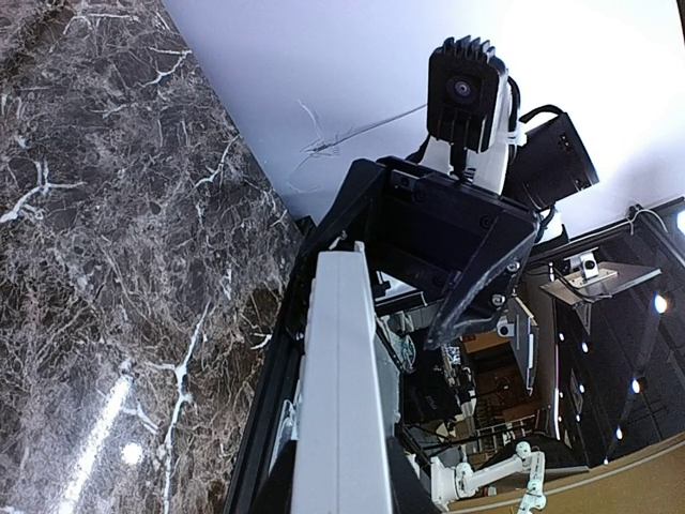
The range from the camera to point 305,92 is sixty-two centimetres.
The nearer to the camera, of point 164,313 and point 591,92, is point 164,313.
In camera coordinates, point 255,237 has a depth of fifty-six centimetres.
The scene depth at point 381,227 is twenty-two centimetres.
Point 488,23 lies at roughly fifty centimetres from the camera.
The depth of point 503,307 is eighteen centimetres.
Measured point to point, point 591,92 and point 503,307 are sixty-three centimetres apart.
